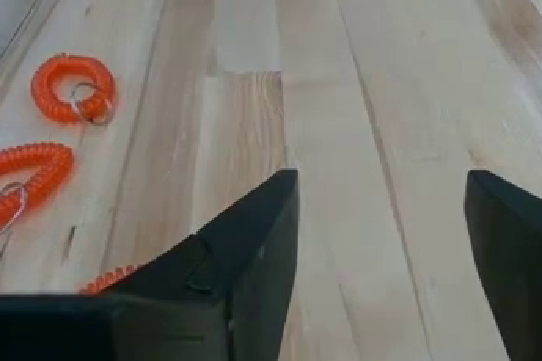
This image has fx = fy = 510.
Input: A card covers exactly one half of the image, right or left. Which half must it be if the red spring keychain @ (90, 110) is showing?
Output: Right.
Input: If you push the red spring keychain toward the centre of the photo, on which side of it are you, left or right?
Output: Left.
